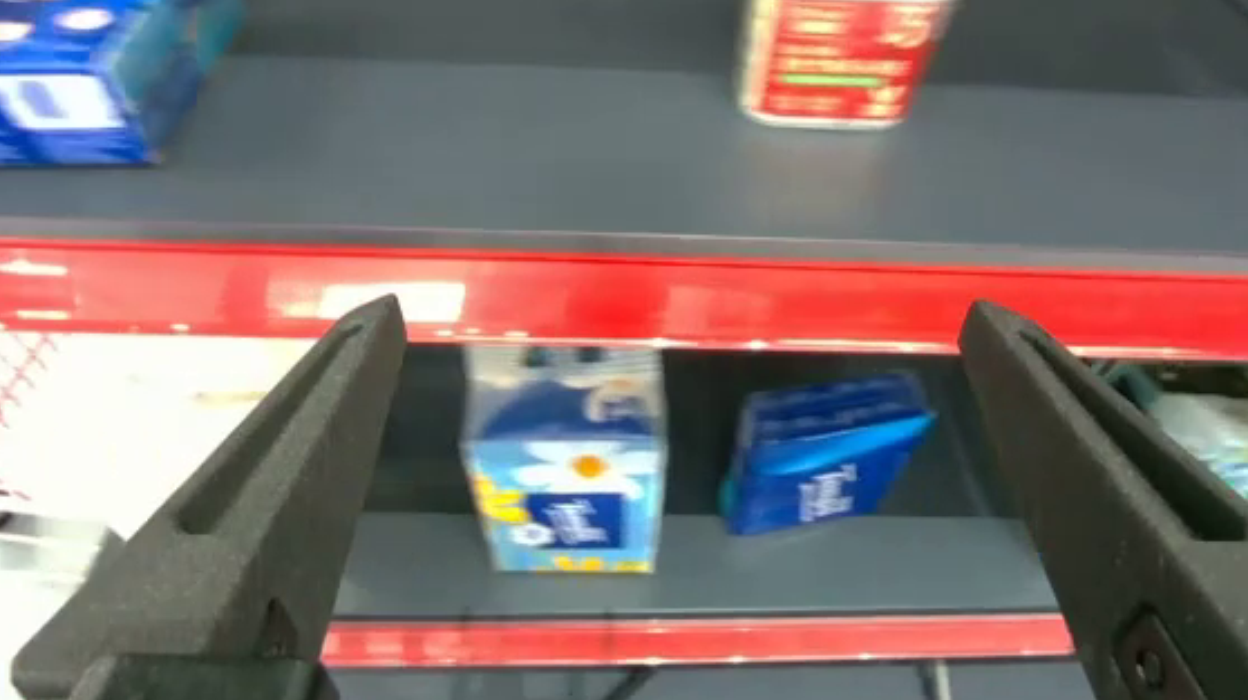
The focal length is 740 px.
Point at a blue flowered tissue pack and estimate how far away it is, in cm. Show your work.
Location: (564, 459)
Edges: (466, 459), (665, 459)
Apparent size = 665 − 466 = 199 px
Physical size ≈ 13.6 cm
Distance = focal length × physical size / apparent size = 740 × 13.6 / 199 = 50.6 cm
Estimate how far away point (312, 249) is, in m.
0.293
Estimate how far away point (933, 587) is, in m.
0.640
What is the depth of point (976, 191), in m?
0.336
